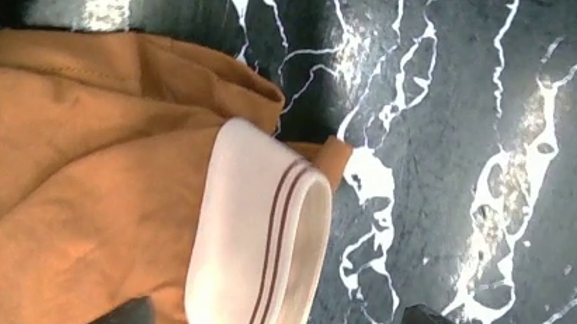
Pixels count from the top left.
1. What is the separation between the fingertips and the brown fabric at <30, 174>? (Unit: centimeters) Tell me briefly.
The brown fabric at <30, 174> lies roughly 8.2 centimeters from the fingertips.
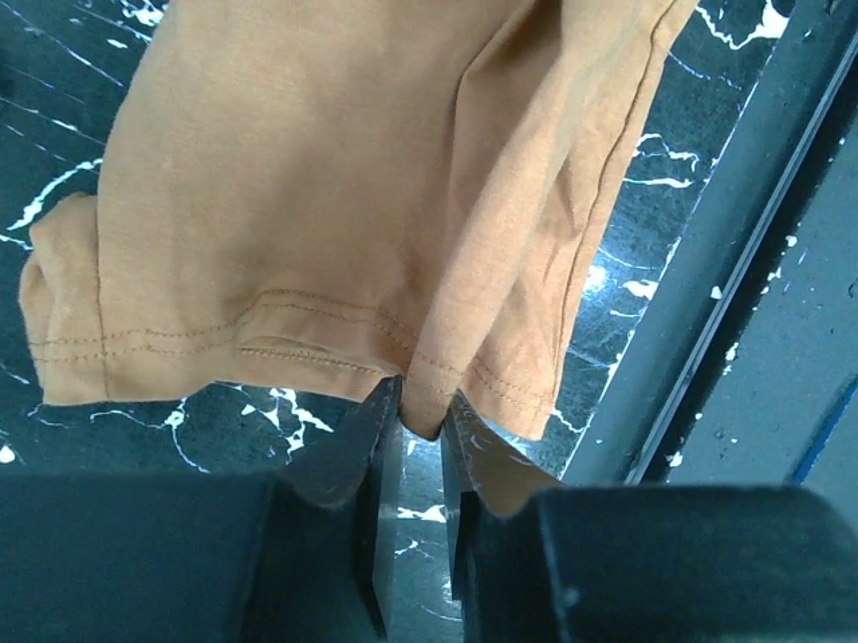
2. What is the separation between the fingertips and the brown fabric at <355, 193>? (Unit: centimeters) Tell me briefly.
The brown fabric at <355, 193> lies roughly 6.8 centimeters from the fingertips.
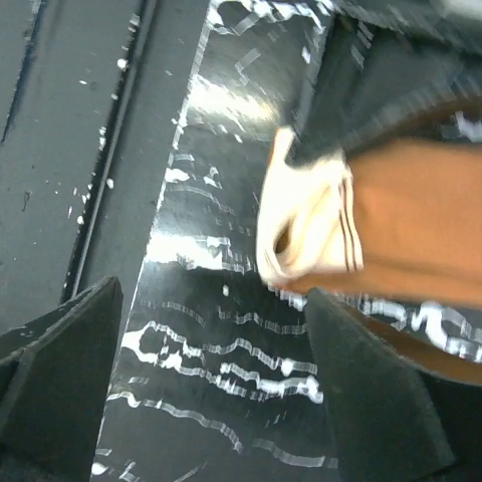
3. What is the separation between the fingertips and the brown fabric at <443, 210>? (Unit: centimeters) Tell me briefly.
The brown fabric at <443, 210> lies roughly 14.9 centimeters from the fingertips.
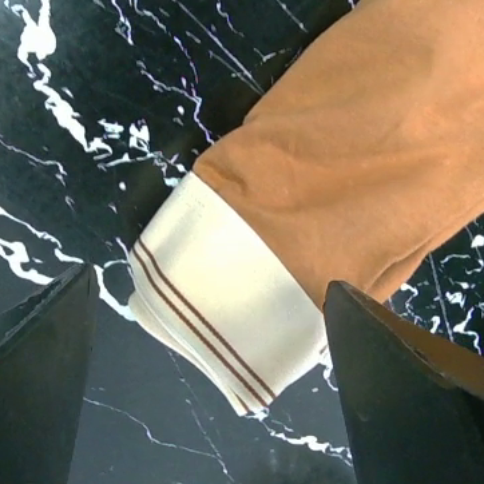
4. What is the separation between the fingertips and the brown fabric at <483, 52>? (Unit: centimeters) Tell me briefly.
The brown fabric at <483, 52> lies roughly 10.4 centimeters from the fingertips.
